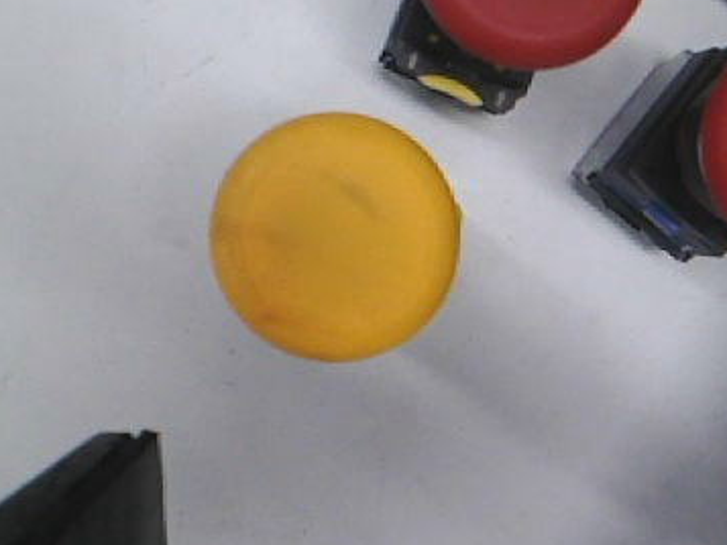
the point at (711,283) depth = 0.231 metres.
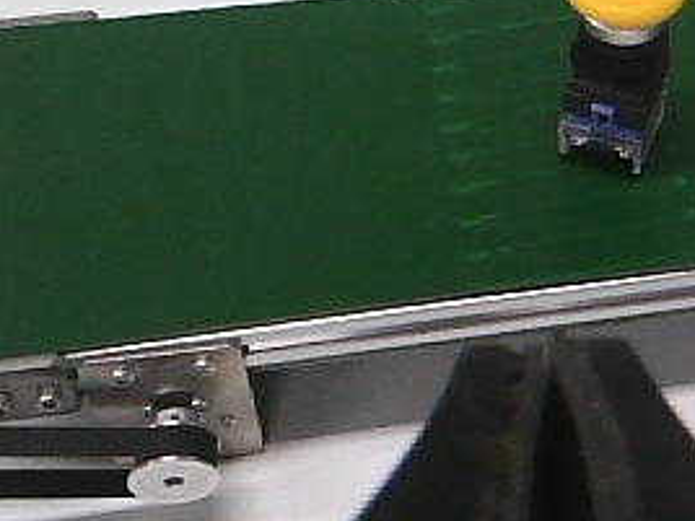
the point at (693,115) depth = 0.434 metres.
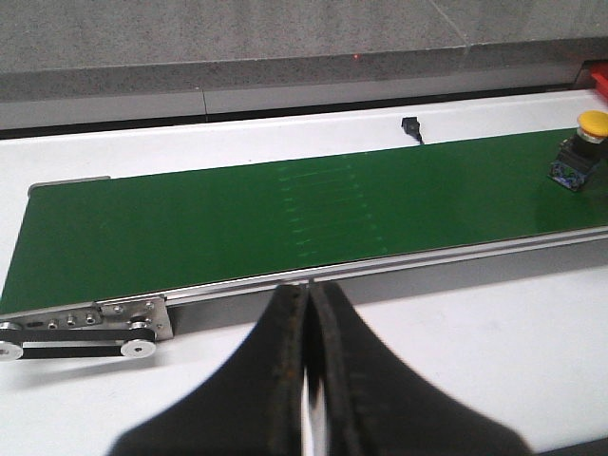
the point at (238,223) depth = 0.439 metres.
